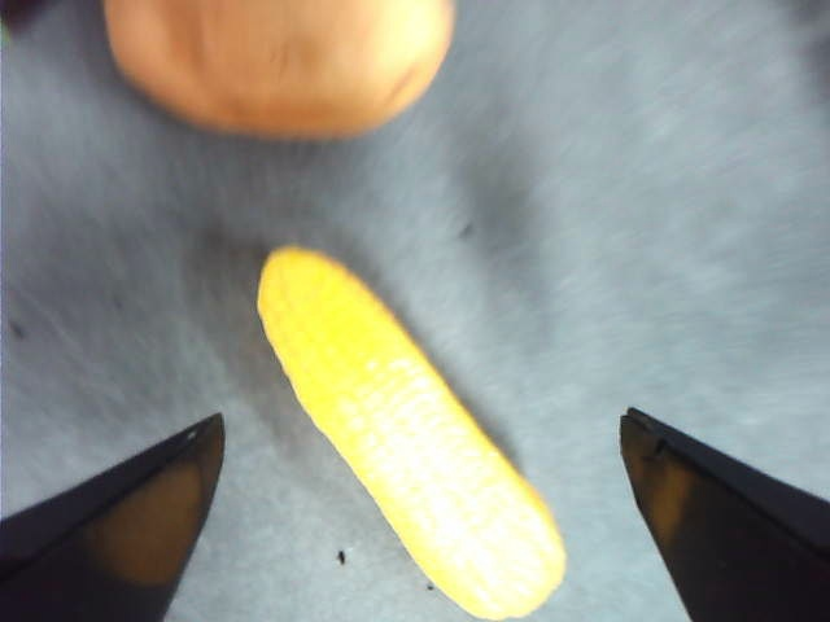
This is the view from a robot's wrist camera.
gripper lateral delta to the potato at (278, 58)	Left 1.5 in
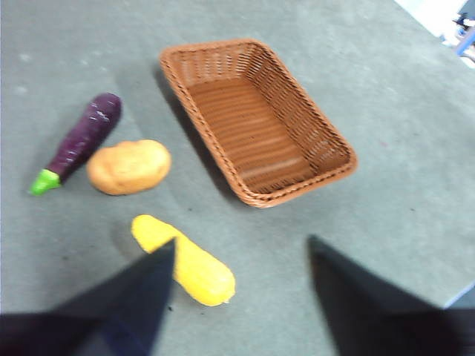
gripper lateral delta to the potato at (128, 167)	Left 5.1 in
